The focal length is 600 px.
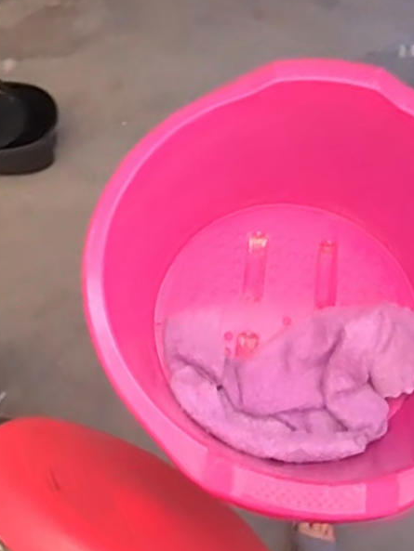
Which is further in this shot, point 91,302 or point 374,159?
point 374,159

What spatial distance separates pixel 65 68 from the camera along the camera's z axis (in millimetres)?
2021

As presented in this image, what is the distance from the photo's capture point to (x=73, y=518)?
474 millimetres

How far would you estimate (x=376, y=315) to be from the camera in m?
0.63

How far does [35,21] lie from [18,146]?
0.61 metres

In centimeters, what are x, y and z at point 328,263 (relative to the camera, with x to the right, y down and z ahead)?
(14.4, -1.3, 72.4)

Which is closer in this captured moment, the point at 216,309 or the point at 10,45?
the point at 216,309

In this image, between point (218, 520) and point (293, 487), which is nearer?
point (293, 487)

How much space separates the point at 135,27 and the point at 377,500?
6.395 ft

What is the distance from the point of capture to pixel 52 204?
71.35 inches

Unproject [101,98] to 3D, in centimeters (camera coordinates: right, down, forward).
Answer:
(-33.6, -56.3, 192.7)

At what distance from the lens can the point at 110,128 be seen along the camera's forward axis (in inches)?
73.38

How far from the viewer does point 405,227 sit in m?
0.69

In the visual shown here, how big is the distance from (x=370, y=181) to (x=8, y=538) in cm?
51.0

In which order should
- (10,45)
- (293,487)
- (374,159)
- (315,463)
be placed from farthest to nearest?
(10,45)
(374,159)
(315,463)
(293,487)

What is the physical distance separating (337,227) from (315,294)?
3.56 inches

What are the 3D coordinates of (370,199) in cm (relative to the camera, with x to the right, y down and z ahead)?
(18.5, -8.5, 70.0)

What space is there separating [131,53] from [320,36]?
0.65 meters

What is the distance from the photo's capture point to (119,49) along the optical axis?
2.05m

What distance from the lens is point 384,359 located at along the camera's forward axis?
637 millimetres

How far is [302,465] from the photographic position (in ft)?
1.93

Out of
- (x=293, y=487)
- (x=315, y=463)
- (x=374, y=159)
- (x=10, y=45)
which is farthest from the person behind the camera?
(x=10, y=45)

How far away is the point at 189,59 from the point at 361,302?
4.900ft
